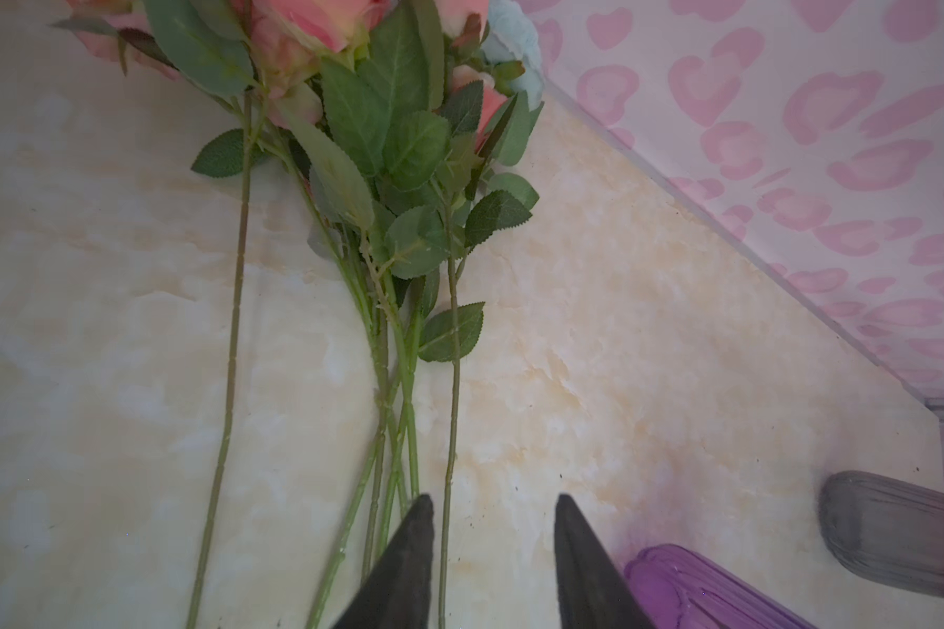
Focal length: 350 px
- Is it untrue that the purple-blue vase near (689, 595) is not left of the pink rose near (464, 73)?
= no
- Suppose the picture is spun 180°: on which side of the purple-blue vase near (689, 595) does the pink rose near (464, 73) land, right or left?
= right
